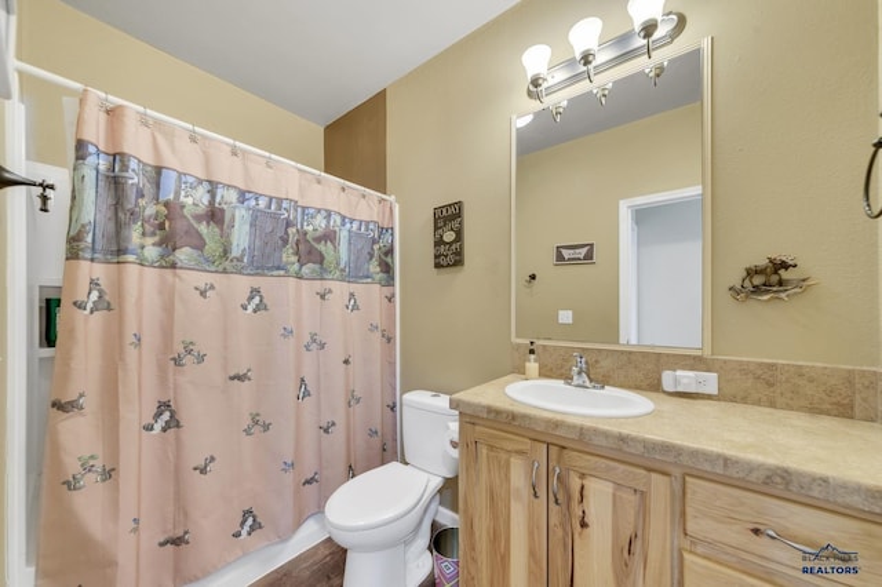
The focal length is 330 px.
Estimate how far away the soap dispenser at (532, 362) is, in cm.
144.5
